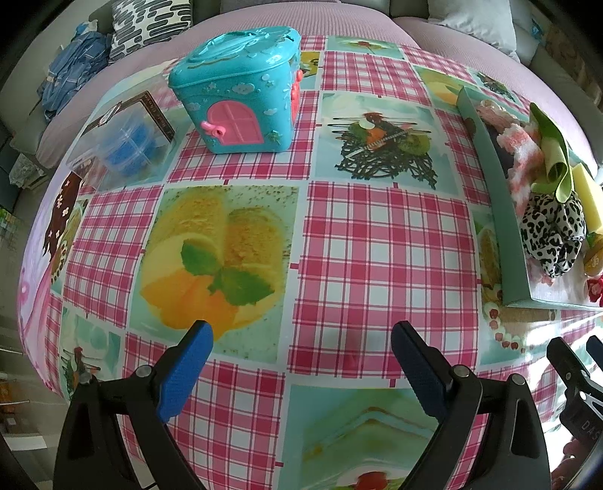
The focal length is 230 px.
The point at (414, 153) appears at a camera distance of 158 millimeters.
From the viewpoint of this photo, the point at (200, 274) is 140 millimeters away.
Relative to the camera, the point at (338, 368) sits at a depth of 118 millimeters.
The distance from the camera to the point at (355, 328) is 124 millimeters.
